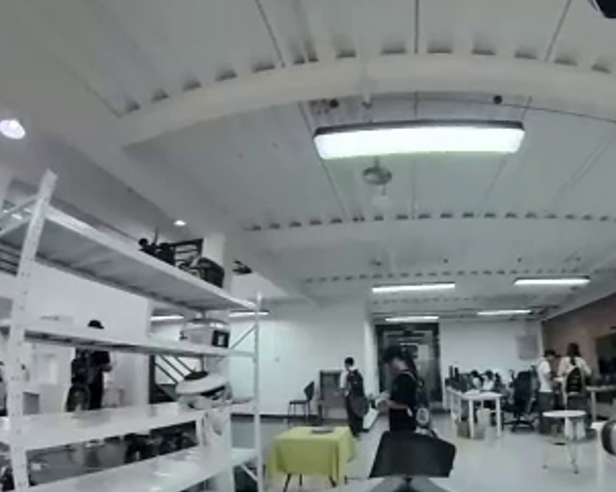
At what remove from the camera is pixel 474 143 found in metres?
1.653

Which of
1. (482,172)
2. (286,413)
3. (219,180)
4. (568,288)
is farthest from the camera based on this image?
(286,413)

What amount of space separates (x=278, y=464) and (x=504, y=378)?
151.46 inches

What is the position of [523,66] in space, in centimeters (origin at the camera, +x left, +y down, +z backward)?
(-109.7, -109.0, -141.8)

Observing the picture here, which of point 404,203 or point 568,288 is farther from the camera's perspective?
point 568,288

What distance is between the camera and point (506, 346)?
4.104 meters

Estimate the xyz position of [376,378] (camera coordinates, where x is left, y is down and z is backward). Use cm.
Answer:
(-109.9, 223.3, -479.6)

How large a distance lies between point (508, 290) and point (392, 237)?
234.8 centimetres

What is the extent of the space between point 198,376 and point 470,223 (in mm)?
3012

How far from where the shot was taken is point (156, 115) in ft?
6.712

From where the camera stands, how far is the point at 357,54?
5.212ft

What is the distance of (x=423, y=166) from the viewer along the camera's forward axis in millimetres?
2529

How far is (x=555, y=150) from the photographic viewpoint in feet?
6.500

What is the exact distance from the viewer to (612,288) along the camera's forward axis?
322.9 cm

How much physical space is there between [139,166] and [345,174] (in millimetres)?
1636

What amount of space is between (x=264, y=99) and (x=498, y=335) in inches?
183.88

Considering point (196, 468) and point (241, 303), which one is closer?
point (196, 468)

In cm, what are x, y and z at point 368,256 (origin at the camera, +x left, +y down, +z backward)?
(-84.1, 12.9, -437.2)

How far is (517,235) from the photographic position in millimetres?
3128

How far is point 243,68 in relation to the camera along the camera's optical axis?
183.8 centimetres

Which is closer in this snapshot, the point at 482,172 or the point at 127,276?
the point at 127,276

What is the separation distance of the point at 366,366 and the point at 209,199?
11.499 ft

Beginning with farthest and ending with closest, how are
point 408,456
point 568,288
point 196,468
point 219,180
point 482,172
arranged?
point 568,288, point 219,180, point 482,172, point 196,468, point 408,456
